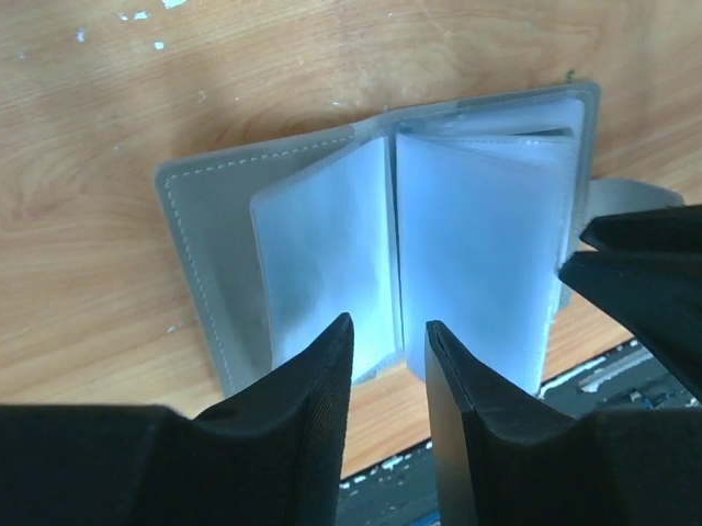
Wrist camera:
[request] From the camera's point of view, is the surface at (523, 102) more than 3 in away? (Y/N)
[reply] Y
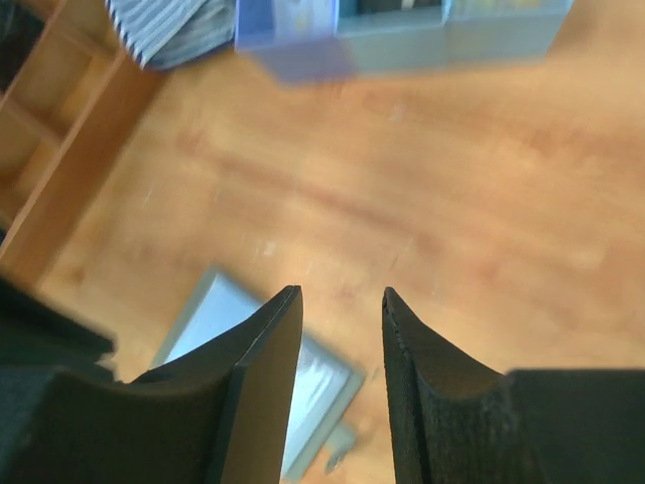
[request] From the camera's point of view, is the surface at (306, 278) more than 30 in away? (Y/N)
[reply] N
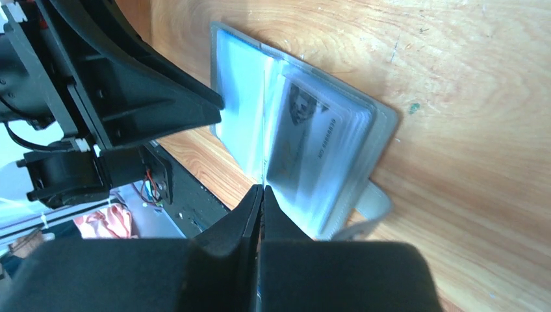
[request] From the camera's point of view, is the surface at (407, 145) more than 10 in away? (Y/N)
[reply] N
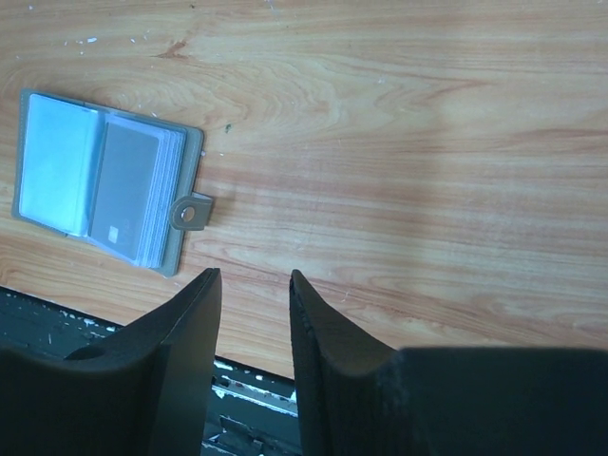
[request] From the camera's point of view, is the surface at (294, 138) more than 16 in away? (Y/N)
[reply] N
